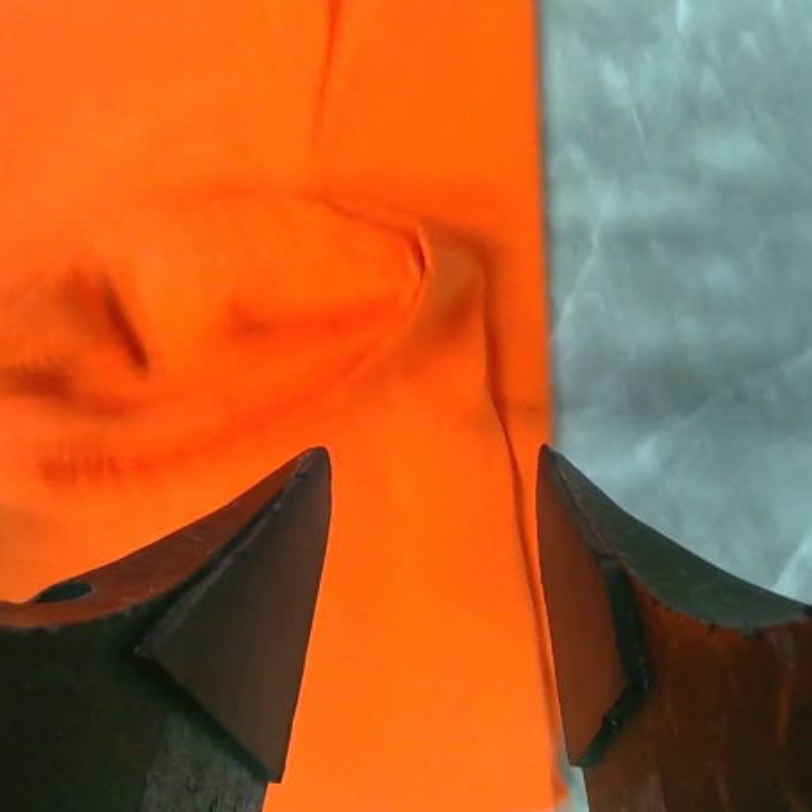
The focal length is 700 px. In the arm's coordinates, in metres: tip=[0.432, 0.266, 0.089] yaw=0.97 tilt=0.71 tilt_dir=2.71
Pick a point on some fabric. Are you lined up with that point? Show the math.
Fabric: at (204, 209)
Where the gripper would land if it went straight down: (471, 401)
Gap right in the image: about -0.079 m
Gap up in the image: about 0.057 m
Image right, in the arm's axes = (cos(yaw), sin(yaw)) = (cos(0.97), sin(0.97)) = (0.565, 0.825)
Image up, in the arm's axes = (-sin(yaw), cos(yaw)) = (-0.825, 0.565)
Move = gap right * image right + gap up * image up = -0.079 * (0.565, 0.825) + 0.057 * (-0.825, 0.565) = (-0.092, -0.033) m
Goal = tip + move = (0.432, 0.266) + (-0.092, -0.033) = (0.340, 0.233) m
Distance to move = sqrt((-0.092)^2 + (-0.033)^2) = 0.098 m
Lined up (within 0.02 m)? 0.098 >= 0.02, so no
